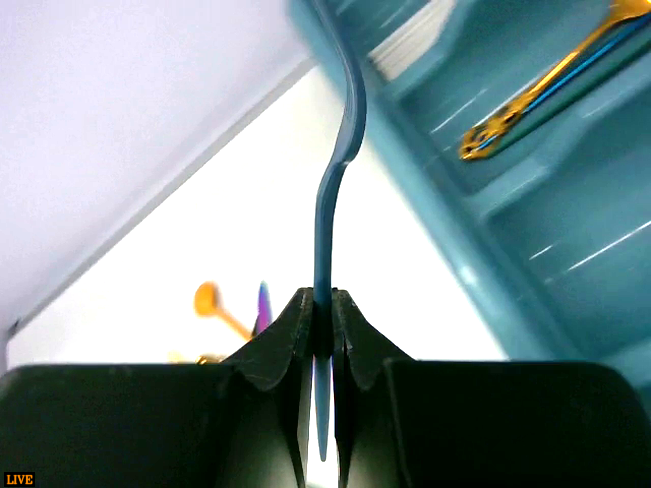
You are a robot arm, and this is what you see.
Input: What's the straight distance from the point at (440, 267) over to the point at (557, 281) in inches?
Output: 3.3
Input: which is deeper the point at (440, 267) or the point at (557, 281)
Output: point at (440, 267)
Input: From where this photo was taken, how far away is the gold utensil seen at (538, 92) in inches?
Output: 11.7
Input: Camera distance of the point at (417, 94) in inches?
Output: 12.3
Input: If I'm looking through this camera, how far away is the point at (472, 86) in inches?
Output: 12.3
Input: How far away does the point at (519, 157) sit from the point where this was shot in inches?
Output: 11.9
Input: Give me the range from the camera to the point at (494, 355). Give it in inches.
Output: 11.3
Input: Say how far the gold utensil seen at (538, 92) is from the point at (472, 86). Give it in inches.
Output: 1.9
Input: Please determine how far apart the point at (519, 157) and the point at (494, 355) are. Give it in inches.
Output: 5.9
